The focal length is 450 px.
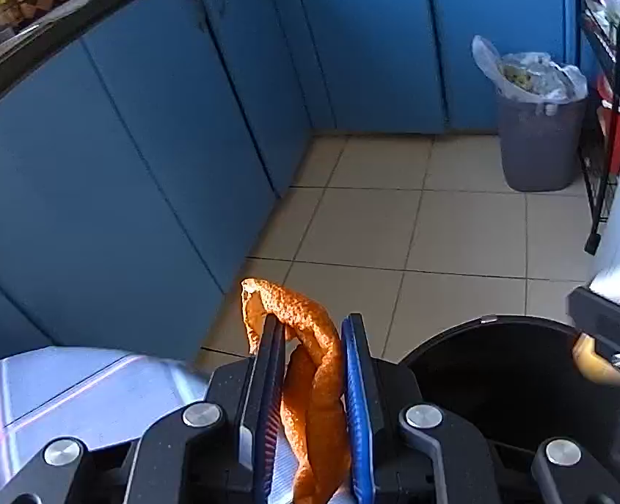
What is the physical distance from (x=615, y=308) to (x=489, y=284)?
91.9 centimetres

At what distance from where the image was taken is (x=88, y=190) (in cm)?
69.1

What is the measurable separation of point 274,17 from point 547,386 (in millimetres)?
1196

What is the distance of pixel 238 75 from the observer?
1064mm

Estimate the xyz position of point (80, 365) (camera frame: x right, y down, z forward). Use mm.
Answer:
(-182, 92, 320)

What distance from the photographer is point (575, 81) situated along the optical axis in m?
0.908

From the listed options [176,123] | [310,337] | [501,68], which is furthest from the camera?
[501,68]

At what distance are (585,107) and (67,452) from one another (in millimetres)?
1191

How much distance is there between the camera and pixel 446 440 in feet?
0.236

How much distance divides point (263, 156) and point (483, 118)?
2.231 ft

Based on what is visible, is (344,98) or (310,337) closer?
(310,337)

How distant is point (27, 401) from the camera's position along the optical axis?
0.306 meters

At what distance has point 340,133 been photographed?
1.544m

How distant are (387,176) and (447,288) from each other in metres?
0.460

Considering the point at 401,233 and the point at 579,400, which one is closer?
the point at 579,400

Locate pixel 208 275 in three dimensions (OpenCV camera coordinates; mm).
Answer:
(-237, 55, 1037)

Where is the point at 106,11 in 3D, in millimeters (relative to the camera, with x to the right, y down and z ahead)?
(-365, -422, 666)

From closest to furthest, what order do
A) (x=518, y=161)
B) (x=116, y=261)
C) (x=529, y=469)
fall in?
(x=529, y=469), (x=116, y=261), (x=518, y=161)

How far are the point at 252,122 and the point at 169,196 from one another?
37.4cm

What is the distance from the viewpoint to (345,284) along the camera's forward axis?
3.596 ft

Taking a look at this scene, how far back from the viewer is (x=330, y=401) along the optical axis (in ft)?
0.331

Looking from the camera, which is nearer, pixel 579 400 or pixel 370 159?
pixel 579 400

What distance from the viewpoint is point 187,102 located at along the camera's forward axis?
35.66 inches
